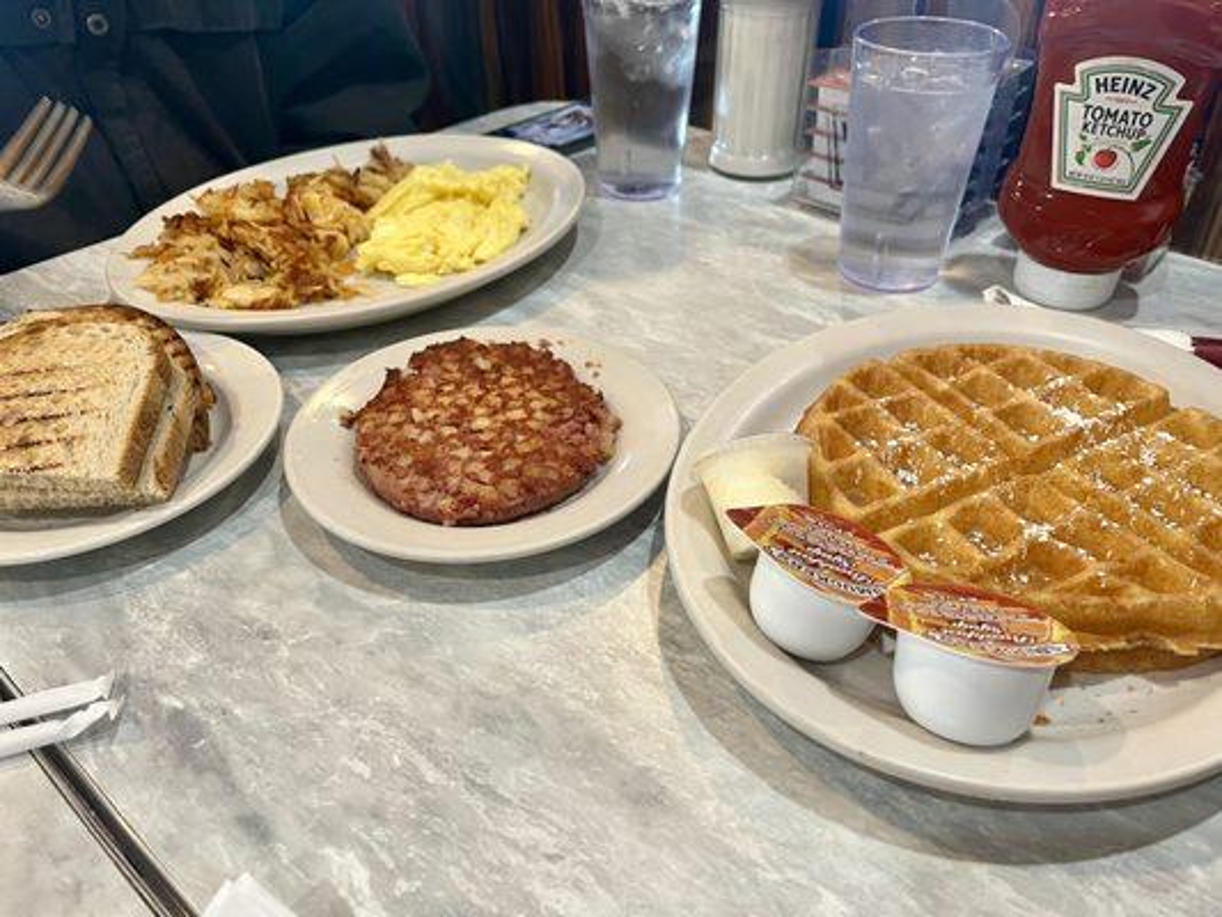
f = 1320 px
<question>Which one is more in the foreground, the syrup cup lid near x=975, y=624 or the scrambled egg?</question>
<answer>the syrup cup lid</answer>
<question>Which is the far one, the plastic tumbler near x=911, y=143 or the syrup cup near x=966, y=693?</question>
<answer>the plastic tumbler</answer>
<question>hmm, the syrup cup lid near x=975, y=624 or the plastic tumbler near x=911, y=143, which one is actually larger</question>
<answer>the plastic tumbler</answer>
